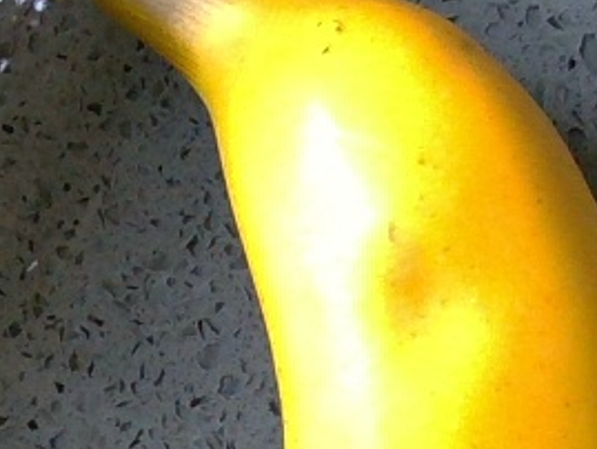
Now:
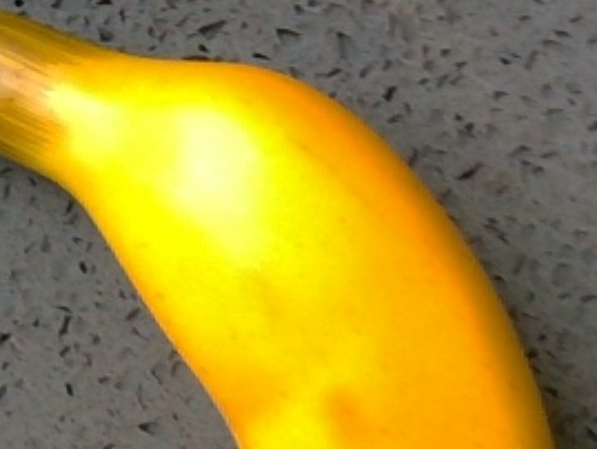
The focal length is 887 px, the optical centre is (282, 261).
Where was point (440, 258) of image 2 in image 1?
moved
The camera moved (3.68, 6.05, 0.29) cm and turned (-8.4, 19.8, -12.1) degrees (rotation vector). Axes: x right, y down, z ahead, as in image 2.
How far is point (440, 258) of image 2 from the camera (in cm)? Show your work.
Same point in image 1: it moved, so can't triangulate
Estimated depth ≈ 9.2 cm
